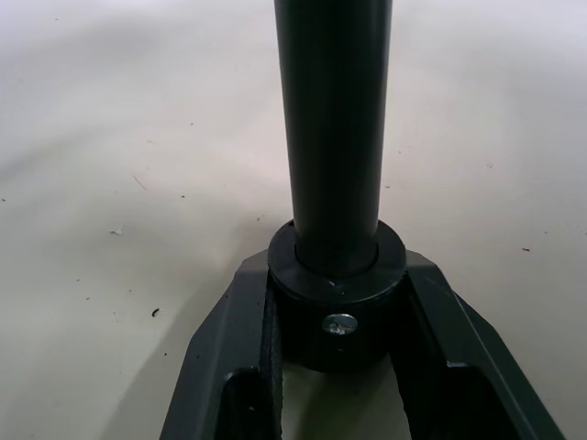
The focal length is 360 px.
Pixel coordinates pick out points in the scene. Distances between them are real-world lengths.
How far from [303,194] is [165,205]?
7.7 centimetres

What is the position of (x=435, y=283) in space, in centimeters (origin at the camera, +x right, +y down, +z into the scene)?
(2.7, 1.3, 7.0)

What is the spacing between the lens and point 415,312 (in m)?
0.07

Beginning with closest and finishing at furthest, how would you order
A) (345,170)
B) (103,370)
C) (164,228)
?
(345,170), (103,370), (164,228)

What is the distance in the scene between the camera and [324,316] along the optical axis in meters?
0.07

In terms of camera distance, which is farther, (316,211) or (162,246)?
(162,246)

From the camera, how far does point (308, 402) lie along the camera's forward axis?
8.4cm

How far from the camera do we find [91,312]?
0.10 metres

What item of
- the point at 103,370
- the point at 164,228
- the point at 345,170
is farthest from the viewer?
the point at 164,228

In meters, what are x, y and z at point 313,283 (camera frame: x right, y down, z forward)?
(0.004, 0.012, 0.069)

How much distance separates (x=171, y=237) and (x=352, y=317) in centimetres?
7.2

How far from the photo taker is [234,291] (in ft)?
0.23

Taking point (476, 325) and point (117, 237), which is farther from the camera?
point (117, 237)

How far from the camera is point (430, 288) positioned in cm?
6.9

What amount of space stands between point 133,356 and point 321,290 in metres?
0.06

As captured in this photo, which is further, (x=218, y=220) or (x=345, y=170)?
(x=218, y=220)

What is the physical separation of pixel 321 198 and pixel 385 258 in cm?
2.0

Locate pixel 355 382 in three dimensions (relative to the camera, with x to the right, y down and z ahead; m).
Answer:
(0.015, 0.040, 0.087)

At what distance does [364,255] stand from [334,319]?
1.4 centimetres

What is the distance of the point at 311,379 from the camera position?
0.09 metres

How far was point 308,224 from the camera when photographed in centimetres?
6.8

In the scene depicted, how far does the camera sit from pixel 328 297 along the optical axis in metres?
0.07

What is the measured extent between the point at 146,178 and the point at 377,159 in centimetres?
10.1
